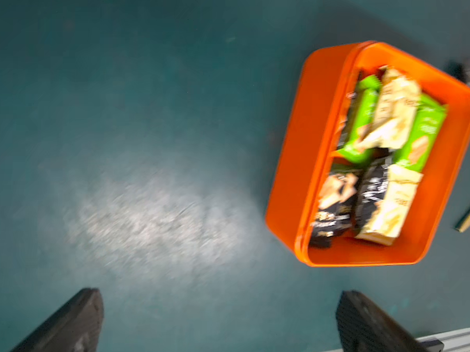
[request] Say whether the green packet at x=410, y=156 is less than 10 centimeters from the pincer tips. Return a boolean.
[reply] False
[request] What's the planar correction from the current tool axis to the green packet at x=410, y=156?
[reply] Right 20.7 centimeters and down 3.9 centimeters
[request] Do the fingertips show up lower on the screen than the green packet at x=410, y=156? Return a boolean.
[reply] True
